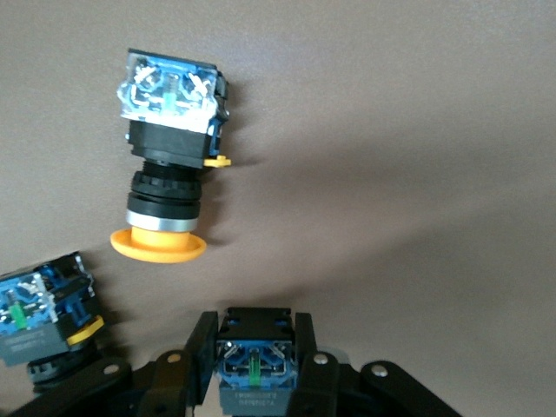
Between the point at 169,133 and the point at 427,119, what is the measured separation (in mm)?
111

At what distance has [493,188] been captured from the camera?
154 mm

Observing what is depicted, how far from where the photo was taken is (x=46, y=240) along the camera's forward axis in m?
0.166

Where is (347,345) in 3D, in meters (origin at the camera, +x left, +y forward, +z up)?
(-0.034, 0.172, -0.070)

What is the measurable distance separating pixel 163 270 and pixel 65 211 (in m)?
0.056

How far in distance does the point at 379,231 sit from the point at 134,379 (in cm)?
11.7

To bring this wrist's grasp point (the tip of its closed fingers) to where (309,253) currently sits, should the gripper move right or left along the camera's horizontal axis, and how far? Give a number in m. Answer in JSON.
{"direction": "right", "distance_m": 0.025}

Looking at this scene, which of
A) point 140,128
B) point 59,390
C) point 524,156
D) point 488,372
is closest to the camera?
point 59,390

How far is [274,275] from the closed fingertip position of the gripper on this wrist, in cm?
2.8

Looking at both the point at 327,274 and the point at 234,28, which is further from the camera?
the point at 327,274

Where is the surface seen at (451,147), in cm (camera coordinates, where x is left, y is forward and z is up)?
(-7.8, 15.1, 2.8)

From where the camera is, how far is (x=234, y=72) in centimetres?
14.8

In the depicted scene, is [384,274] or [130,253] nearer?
[130,253]

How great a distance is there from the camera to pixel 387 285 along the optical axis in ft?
0.543

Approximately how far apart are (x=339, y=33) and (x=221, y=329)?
14.1 cm

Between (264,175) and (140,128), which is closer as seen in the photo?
(140,128)

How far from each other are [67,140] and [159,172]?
6.1 cm

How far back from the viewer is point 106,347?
0.177m

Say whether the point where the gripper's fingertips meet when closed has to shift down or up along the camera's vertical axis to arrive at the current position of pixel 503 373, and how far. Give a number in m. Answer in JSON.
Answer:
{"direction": "down", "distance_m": 0.025}

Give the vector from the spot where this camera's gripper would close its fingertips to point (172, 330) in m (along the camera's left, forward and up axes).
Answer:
(0.045, 0.010, -0.003)

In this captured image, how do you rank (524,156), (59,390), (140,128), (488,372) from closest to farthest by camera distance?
(59,390) → (140,128) → (524,156) → (488,372)

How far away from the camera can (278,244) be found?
0.535 feet

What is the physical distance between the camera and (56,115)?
15.4 cm

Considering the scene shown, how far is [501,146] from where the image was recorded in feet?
0.494

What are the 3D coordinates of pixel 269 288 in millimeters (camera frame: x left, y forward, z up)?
(5, 168, -39)

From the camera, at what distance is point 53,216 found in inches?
6.45
